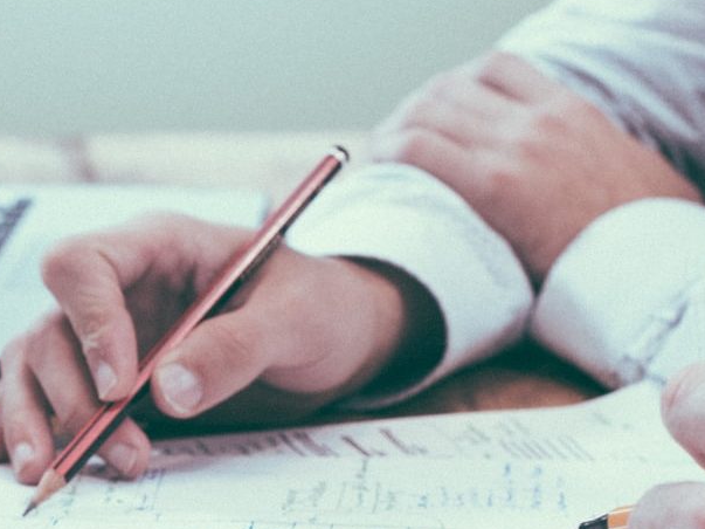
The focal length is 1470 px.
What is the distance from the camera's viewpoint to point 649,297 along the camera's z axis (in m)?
0.79

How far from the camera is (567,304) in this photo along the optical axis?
32.2 inches

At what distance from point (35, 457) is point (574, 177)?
0.43 m

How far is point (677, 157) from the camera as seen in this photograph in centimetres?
106

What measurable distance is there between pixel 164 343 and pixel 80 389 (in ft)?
0.14

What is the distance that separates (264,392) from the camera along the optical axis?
2.29 feet

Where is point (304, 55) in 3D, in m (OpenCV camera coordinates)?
(-0.07, -0.29, 2.12)

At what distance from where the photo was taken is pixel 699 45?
3.48 feet

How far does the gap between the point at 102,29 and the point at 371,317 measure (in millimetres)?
1422

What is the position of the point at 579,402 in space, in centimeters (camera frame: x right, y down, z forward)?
(11, 7, 78)

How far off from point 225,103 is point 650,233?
4.44 ft

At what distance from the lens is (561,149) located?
936 mm

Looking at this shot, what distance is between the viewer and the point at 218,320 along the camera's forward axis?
2.13 feet

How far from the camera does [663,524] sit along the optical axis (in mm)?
491

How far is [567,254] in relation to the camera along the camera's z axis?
33.2 inches

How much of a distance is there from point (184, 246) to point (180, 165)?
0.48m

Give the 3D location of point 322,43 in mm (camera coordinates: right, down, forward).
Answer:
(-48, -308, 2120)

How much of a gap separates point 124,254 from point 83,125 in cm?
148
